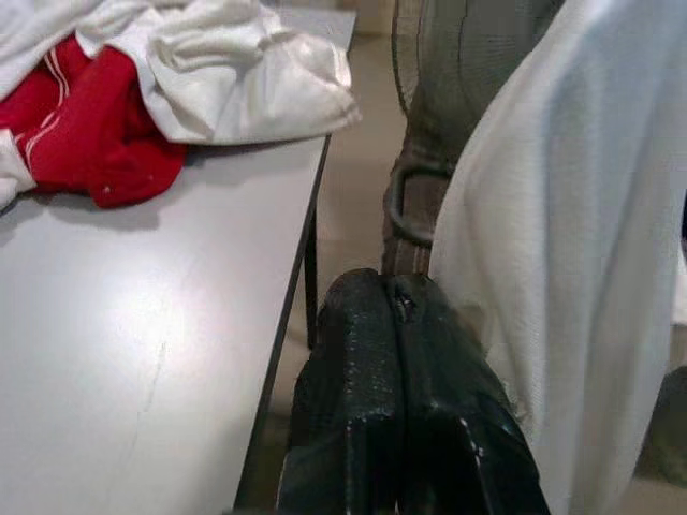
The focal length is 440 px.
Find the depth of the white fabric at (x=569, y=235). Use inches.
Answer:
3.4 inches
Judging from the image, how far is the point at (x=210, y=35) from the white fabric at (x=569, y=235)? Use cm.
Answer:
27.9 centimeters
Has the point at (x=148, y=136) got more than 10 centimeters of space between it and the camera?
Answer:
yes
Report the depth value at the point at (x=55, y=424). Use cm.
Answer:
17.5 centimeters
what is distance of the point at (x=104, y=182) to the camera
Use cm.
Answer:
25.0 centimeters
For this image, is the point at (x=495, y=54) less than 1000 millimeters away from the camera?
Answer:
yes
